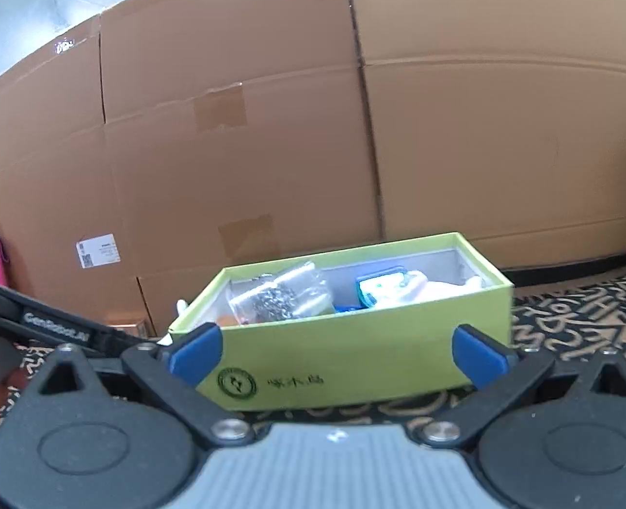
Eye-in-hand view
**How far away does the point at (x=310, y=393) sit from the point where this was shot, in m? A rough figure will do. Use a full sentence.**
The point at (x=310, y=393) appears at a camera distance of 0.25 metres.

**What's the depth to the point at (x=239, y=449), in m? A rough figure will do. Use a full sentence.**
The distance from the camera to the point at (x=239, y=449) is 0.05 metres.

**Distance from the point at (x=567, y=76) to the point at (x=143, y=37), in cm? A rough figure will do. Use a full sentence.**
The point at (x=143, y=37) and the point at (x=567, y=76) are 51 centimetres apart.

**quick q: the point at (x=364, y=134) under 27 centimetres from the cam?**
no

